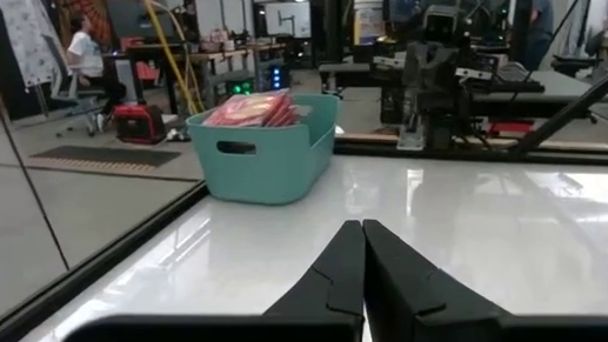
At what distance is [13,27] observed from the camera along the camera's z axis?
14.103 feet

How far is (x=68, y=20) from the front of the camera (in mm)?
4523

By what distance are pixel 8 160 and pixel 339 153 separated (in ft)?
13.041

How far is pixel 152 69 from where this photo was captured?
180.86 inches

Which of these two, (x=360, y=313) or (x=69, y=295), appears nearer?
(x=360, y=313)

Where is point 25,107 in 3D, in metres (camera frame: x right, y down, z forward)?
(-3.220, -0.733, 4.590)

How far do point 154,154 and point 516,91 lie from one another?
11.028 feet

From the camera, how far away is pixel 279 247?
1.474 feet

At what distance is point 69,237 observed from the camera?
225.1 cm

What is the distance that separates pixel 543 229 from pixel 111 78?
4.650 metres

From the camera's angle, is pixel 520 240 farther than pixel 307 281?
Yes

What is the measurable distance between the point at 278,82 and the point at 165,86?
1.448 m

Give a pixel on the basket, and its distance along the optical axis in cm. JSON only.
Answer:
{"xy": [261, 155], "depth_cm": 51.6}

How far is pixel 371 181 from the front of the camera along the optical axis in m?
0.624

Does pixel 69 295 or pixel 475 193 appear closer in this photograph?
pixel 69 295

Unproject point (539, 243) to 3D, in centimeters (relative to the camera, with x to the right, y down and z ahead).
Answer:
(26.9, 8.3, 41.6)

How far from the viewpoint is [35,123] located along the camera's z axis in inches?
190.80

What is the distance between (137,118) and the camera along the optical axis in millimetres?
3987
